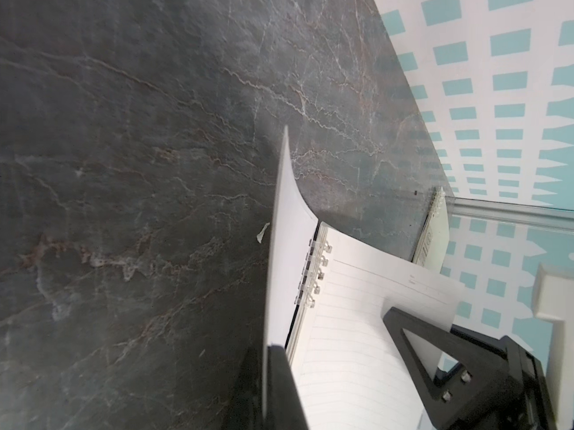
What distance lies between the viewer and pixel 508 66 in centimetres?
33.3

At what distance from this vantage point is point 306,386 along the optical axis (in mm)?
233

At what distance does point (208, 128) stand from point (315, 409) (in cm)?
21.4

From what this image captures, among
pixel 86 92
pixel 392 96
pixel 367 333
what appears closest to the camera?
pixel 86 92

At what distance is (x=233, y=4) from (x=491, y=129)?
17.55 inches

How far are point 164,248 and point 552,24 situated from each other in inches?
14.49

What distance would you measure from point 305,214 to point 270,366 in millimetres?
137

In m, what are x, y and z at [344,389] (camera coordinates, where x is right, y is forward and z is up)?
(0.044, 0.250, -0.131)

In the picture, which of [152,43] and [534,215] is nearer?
[152,43]

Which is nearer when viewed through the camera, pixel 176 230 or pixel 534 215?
pixel 176 230

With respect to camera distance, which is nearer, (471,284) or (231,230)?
(231,230)

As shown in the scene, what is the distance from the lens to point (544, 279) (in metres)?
0.211

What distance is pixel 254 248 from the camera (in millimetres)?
176

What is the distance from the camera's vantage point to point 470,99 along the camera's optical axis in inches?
15.67

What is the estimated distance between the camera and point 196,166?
134mm

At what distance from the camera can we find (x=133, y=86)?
4.17 inches

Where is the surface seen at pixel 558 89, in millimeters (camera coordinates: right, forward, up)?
(293, 347, 130)

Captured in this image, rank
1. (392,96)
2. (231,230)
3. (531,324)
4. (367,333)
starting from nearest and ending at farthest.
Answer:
(231,230) → (367,333) → (392,96) → (531,324)

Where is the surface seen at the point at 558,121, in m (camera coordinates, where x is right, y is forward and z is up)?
(0.333, 0.397, 0.110)

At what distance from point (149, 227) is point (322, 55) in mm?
158

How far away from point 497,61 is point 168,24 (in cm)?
35.6

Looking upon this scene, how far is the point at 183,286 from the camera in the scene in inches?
5.45

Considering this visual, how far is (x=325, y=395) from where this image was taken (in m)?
0.242
